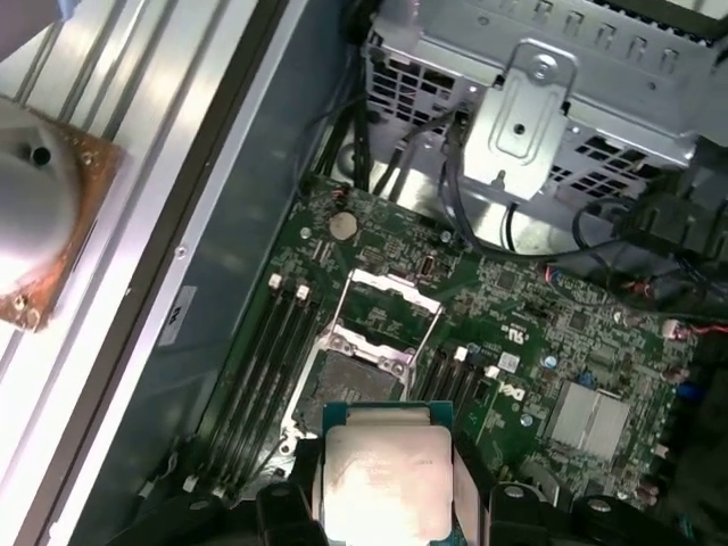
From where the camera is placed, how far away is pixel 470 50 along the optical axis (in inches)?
9.91

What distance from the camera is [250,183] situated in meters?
0.240

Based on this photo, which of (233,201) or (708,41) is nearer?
(233,201)

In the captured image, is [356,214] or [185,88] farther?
[185,88]

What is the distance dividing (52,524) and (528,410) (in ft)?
0.904

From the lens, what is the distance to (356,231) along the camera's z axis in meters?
0.325

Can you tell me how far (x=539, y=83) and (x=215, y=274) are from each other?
206 millimetres

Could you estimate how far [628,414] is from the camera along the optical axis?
1.021ft

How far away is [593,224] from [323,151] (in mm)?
212

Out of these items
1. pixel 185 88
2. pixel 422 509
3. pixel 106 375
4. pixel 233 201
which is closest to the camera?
pixel 422 509

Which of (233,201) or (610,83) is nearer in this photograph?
(233,201)

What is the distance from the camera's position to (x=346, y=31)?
27.7 centimetres

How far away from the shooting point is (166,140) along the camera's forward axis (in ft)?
1.158

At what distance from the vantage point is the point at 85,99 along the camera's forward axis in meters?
0.357

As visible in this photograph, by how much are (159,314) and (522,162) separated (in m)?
0.197

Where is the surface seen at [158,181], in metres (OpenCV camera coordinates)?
(-0.158, -0.075, 0.350)

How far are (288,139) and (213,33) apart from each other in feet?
0.528

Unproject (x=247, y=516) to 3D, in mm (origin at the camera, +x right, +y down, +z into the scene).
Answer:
(-27, 56, 105)

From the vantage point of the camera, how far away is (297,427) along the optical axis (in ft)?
1.023

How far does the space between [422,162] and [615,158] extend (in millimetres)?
131

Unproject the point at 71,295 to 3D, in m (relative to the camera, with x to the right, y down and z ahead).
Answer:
(-0.223, 0.013, 0.344)

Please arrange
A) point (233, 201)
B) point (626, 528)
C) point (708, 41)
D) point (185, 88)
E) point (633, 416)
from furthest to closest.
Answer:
point (185, 88), point (633, 416), point (708, 41), point (233, 201), point (626, 528)

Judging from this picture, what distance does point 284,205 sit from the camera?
1.044 ft
